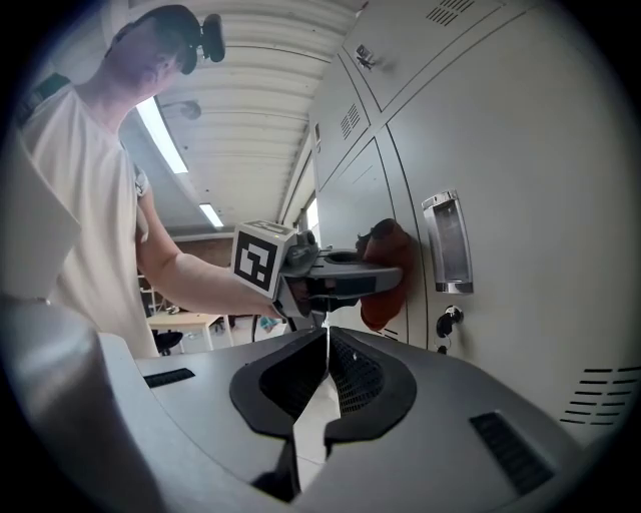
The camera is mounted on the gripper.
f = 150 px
Of the two, the point at (409, 232) and the point at (309, 273), the one nearest the camera is the point at (309, 273).
The 3D distance between the point at (223, 214) and the point at (332, 188) comes to 405.9 cm.
The distance of the point at (277, 132) from the point at (409, 232) is about 217.3 cm.
By my estimate, the point at (277, 132) is 157.5 cm from the camera.
From the viewpoint, the point at (223, 214) is farther than the point at (290, 119) by approximately 197.0 cm.
Seen from the camera, the point at (332, 188) lies at a depth of 37.3 cm.
The point at (273, 364) appears at a camera distance of 6.0 cm.
